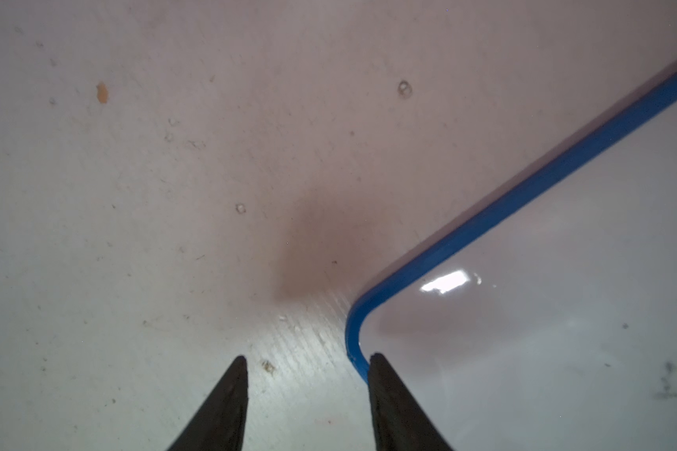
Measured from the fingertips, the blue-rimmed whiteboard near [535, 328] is 8.9 cm away.
